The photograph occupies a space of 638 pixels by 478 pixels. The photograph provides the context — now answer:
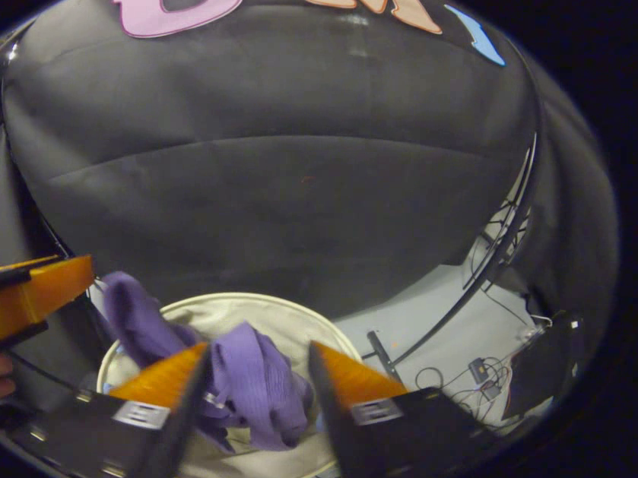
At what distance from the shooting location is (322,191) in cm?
47.3

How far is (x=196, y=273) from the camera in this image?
51.4 centimetres

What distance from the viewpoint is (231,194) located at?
1.397 ft

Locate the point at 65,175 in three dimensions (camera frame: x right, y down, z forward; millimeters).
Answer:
(-476, -157, 260)

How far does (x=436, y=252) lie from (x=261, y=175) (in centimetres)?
56.6

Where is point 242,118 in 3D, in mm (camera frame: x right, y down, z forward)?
(-114, -232, 350)

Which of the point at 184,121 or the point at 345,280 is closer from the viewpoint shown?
the point at 184,121

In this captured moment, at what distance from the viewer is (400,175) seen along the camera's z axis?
485mm

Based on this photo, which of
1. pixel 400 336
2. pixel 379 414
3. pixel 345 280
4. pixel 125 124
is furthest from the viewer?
pixel 400 336

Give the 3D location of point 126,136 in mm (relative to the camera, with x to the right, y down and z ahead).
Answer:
(-312, -212, 285)

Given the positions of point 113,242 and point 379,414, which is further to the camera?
point 113,242

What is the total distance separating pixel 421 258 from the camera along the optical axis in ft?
2.255

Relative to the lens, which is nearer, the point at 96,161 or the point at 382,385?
the point at 382,385

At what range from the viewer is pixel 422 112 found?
0.400 meters

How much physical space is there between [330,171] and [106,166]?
429mm

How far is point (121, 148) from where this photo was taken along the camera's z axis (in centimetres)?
29.4

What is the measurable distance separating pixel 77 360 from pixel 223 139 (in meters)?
0.730

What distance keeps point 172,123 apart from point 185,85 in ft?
0.265

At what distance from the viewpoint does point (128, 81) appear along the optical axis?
22.0 centimetres

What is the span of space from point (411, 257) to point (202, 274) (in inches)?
22.23

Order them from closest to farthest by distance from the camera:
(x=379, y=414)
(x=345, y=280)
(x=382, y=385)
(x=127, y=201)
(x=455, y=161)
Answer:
(x=379, y=414) < (x=382, y=385) < (x=127, y=201) < (x=455, y=161) < (x=345, y=280)

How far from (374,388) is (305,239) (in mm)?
465

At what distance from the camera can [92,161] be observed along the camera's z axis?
279 mm
